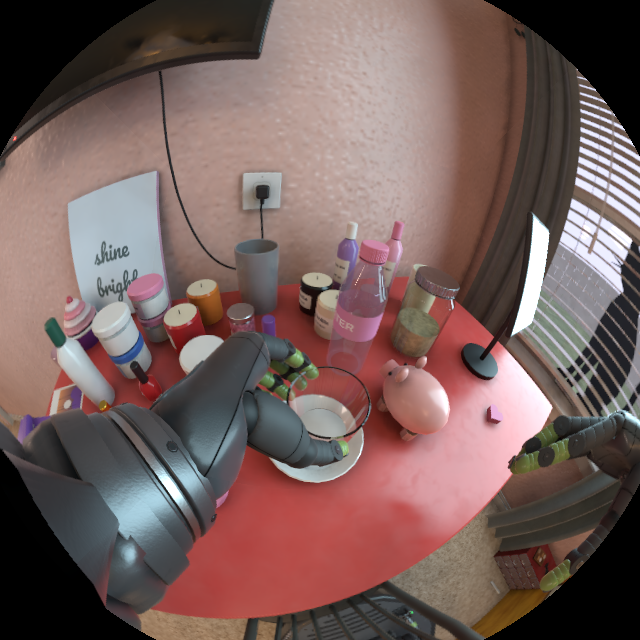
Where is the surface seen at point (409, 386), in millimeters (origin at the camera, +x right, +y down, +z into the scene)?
(108, 80, 237)

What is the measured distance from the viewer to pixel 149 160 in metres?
0.256

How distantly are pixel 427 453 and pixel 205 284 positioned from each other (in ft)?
1.500

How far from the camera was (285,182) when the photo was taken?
407 millimetres

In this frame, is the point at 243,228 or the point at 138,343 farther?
the point at 243,228

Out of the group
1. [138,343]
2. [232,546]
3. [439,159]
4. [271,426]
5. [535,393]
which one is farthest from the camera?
[439,159]

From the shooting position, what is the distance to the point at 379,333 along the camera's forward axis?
1.368 feet

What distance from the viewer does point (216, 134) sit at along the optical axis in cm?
28.4

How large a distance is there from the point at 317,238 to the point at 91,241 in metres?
0.562

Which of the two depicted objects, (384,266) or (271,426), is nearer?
(271,426)

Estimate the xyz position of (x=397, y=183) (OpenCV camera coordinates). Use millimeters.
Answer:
(211, -372, 483)

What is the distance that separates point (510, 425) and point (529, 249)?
304 millimetres

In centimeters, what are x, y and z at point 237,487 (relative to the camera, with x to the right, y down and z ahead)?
(-9.4, 19.0, 18.2)

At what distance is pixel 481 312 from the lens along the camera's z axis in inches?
27.14

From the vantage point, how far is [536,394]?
0.994 ft

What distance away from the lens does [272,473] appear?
203 mm

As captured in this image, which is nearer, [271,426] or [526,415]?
[271,426]

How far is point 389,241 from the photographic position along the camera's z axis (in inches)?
17.57

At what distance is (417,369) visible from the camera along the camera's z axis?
0.848 feet

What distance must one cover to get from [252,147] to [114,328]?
0.413 meters

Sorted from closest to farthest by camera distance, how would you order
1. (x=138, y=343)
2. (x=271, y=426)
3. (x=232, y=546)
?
1. (x=271, y=426)
2. (x=232, y=546)
3. (x=138, y=343)

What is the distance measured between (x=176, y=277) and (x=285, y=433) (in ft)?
1.695

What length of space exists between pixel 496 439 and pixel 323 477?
0.970ft
